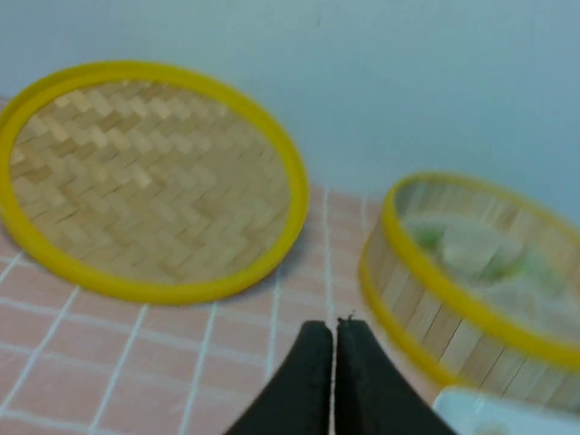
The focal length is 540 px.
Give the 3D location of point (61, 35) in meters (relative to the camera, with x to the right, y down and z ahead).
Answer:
(-0.222, -0.178, 0.553)

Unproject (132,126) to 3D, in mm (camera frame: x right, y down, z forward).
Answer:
(-134, -78, 479)

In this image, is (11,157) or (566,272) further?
(566,272)

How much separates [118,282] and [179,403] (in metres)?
0.097

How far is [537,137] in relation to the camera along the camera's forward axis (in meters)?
0.603

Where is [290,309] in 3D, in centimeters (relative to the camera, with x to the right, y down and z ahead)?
(0.1, 7.4, 44.0)

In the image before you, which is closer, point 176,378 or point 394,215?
point 176,378

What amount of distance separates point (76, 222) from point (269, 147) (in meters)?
0.196

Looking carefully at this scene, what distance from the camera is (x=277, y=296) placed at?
44.7 cm

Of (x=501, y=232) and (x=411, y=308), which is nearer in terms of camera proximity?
(x=411, y=308)

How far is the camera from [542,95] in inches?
22.71

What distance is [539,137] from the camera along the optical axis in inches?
23.73

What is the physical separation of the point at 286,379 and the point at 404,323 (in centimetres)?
36.7

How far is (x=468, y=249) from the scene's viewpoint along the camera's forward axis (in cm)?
52.2

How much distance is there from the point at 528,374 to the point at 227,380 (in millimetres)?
226

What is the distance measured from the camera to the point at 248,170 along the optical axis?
50.4cm

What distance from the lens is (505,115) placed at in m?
0.590

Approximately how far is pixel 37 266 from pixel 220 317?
127 millimetres

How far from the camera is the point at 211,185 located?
47.7 centimetres

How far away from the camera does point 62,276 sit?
37.5cm

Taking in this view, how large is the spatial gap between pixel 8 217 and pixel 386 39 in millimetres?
378
